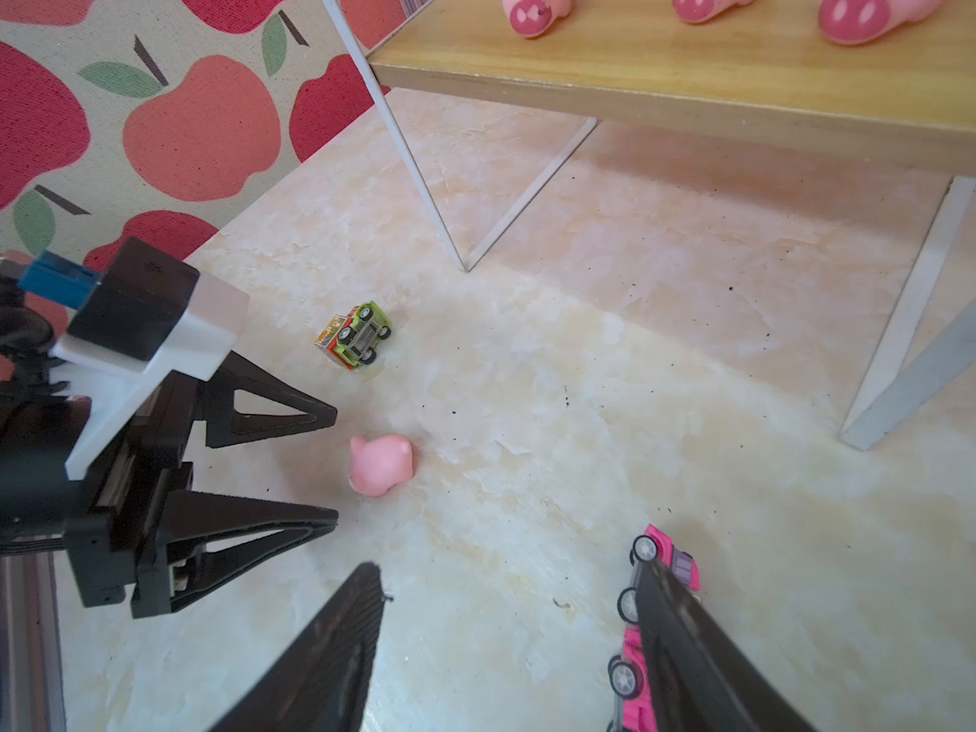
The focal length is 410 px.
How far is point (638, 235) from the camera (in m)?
0.325
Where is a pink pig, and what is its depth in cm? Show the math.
Location: (378, 468)
Opposite edges: (349, 467), (412, 464)
Size in the image = √((412 − 349)² + (467 − 464)²) = 63 px
Real size ≈ 4.1 cm
Distance from the camera = focal length × real size / size in the image = 410 × 4.1 / 63 = 26.7 cm
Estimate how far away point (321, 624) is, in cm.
7.6
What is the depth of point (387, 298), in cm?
37.3
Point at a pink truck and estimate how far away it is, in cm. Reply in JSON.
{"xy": [651, 545], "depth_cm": 19.7}
